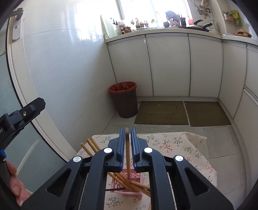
The Euclidean distance from the pink perforated basket seen at <137, 177> to the floral tablecloth seen at <177, 145> measures 204 mm.
The photo places the spot at <112, 115> at a depth of 1048 mm.
The pink perforated basket seen at <137, 177> lies at roughly 234 mm from the camera.
The scene depth at the spot at <125, 126> is 895 mm.
The floral tablecloth seen at <177, 145> has a depth from the camera of 336 mm.
From the lens, the spot at <66, 35> is about 418 mm away.
In this image, the depth of the spot at <142, 177> is roughly 198 mm.
